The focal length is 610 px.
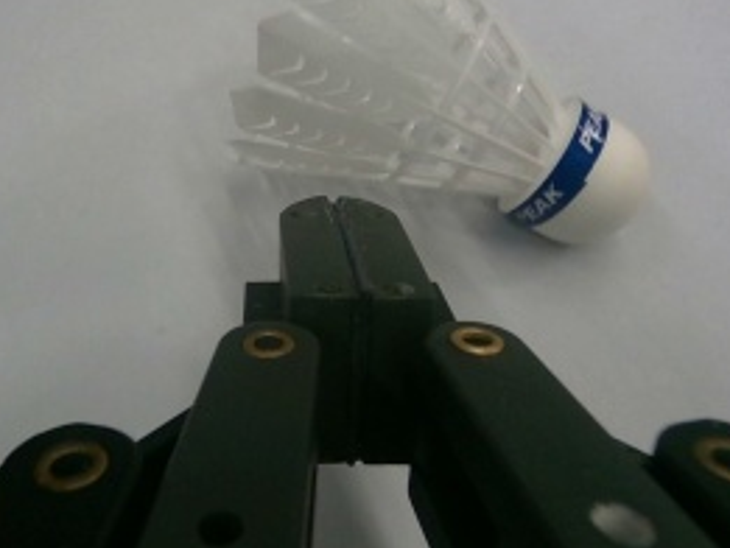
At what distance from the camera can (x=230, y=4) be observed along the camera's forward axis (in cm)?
16.8

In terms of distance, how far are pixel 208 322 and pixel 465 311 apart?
0.05m

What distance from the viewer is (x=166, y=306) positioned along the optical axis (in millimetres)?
126

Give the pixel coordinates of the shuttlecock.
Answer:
(454, 107)

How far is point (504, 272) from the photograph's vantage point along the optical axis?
13.5cm

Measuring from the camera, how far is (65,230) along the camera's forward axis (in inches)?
5.20

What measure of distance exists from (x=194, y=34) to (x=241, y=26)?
0.044 ft

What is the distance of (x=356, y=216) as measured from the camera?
0.10 metres

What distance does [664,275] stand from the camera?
13.7cm

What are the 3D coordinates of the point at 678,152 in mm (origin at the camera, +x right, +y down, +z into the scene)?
(73, -29, 153)

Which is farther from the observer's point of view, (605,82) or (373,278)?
(605,82)

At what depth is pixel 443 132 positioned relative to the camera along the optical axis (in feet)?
0.35

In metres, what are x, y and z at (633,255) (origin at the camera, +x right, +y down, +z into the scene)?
(0.057, -0.004, 0.139)

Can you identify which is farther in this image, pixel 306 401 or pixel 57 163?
pixel 57 163

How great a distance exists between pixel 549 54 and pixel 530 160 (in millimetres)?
59

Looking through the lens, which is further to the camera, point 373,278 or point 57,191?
point 57,191

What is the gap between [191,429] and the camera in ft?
0.20

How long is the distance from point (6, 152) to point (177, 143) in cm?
4.3
